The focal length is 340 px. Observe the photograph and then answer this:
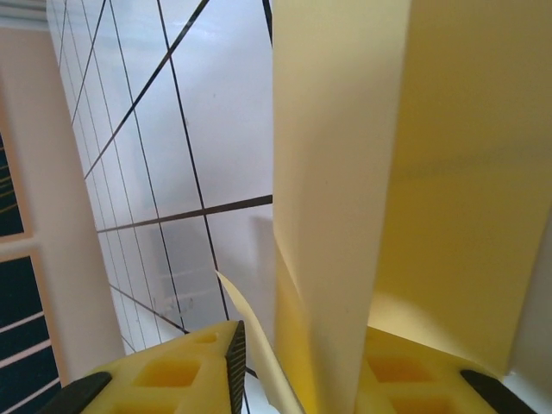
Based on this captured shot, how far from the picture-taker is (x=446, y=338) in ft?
0.31

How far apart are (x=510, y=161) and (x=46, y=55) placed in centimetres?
79.5

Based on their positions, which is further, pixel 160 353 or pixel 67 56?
pixel 67 56

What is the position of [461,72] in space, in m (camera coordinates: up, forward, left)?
(0.032, 0.078, -0.043)

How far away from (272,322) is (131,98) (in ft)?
0.75

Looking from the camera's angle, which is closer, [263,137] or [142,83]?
[263,137]

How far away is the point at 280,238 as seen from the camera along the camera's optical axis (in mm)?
153

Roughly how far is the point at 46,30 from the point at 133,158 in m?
0.52

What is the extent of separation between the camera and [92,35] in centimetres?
35.9

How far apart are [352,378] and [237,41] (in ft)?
0.46

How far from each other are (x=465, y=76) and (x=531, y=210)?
33 mm

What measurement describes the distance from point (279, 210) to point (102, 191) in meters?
0.44

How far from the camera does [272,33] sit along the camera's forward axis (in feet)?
0.42

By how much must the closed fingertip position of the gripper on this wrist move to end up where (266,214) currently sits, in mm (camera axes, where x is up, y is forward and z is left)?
(33, 63, 6)

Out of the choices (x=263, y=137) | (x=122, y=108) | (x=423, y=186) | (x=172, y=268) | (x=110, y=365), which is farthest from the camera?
(x=122, y=108)

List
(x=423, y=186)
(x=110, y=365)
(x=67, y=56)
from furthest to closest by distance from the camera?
(x=67, y=56) > (x=423, y=186) > (x=110, y=365)

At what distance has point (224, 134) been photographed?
174 mm

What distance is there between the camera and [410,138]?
91mm

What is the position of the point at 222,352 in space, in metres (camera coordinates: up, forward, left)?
(-0.030, 0.072, 0.011)

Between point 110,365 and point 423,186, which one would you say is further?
point 423,186

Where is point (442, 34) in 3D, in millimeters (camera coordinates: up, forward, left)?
(42, 80, -39)

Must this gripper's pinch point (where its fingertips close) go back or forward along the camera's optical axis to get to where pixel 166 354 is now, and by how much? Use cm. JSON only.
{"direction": "back", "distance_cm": 2.2}

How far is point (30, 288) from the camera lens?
605mm

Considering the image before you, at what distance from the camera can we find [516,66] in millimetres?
70

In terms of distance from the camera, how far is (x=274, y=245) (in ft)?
0.52

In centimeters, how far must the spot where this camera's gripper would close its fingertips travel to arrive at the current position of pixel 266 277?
7.5

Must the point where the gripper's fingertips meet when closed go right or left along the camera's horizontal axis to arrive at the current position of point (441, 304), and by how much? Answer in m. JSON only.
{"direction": "right", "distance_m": 0.044}
